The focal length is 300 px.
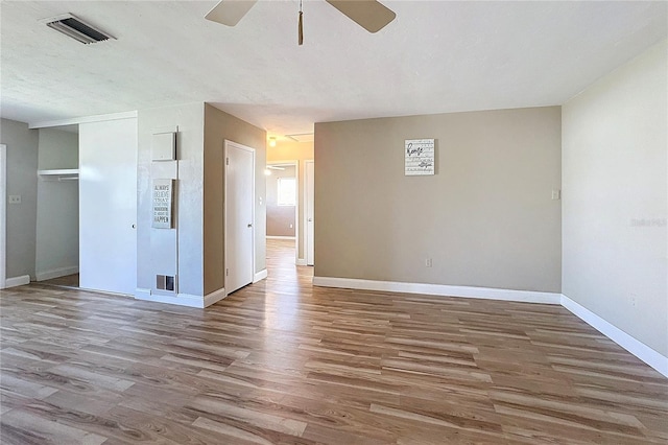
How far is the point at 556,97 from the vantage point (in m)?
3.62

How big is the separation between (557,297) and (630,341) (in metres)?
1.34

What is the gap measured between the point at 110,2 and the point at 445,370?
3444mm

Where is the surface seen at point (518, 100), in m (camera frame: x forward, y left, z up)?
(3.75, -2.29, 1.51)

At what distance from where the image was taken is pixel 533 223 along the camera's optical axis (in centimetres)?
405

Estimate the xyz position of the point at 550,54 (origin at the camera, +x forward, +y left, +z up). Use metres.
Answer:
(2.55, -1.82, 1.41)

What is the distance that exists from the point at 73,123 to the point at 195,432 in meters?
5.09

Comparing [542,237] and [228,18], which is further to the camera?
[542,237]

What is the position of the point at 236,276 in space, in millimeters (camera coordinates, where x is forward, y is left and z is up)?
(4570, 1474, -812)

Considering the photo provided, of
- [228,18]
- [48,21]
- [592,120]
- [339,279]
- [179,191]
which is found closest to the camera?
[228,18]

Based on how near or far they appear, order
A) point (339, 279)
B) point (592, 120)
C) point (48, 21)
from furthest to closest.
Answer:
point (339, 279) → point (592, 120) → point (48, 21)

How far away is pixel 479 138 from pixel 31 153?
7029 mm

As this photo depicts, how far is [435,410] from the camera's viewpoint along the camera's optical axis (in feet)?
6.33

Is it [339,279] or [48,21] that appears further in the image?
[339,279]

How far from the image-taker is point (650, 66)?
96.8 inches

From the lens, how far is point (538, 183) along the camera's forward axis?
4.02m

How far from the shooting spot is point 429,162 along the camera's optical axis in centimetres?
438

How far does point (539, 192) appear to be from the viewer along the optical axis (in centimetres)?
402

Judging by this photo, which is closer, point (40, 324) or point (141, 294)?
point (40, 324)

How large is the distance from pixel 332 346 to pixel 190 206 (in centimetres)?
252

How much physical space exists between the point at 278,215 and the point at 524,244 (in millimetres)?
8929

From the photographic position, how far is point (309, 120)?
462 cm

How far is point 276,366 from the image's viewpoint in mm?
2445
